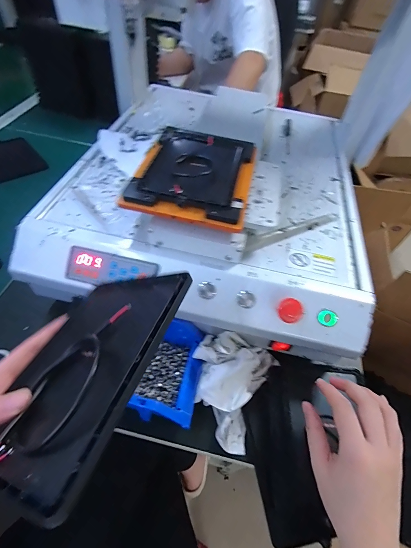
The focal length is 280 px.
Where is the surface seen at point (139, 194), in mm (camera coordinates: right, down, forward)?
(-79, -95, 339)

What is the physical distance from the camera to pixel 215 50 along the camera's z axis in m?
1.057

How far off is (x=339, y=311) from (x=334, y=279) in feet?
0.140

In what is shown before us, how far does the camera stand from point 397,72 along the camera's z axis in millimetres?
521

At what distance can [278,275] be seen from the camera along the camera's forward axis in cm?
35.5

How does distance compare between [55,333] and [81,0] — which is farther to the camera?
[81,0]

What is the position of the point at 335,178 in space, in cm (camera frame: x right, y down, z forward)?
(23.4, -17.2, 51.3)

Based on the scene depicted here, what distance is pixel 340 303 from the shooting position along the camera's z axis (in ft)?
1.122

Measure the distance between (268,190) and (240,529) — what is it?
108.5 cm

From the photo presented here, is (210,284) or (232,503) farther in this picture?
(232,503)

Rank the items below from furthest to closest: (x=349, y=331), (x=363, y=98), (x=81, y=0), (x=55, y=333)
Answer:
(x=363, y=98), (x=81, y=0), (x=349, y=331), (x=55, y=333)

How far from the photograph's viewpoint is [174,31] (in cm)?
151.9

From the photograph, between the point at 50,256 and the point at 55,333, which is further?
the point at 50,256

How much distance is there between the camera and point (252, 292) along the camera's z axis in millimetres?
352

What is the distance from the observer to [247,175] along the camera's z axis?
0.401m

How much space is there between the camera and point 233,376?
368 millimetres

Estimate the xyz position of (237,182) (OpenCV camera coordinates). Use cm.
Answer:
(4.2, -12.1, 37.7)

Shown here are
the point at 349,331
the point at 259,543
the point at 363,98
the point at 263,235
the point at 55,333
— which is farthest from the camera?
the point at 259,543

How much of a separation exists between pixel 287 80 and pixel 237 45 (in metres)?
1.847

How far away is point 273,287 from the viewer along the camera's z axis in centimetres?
34.9

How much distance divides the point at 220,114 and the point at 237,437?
617mm

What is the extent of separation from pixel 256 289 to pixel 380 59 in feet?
1.921

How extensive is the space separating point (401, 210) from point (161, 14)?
1.053 m
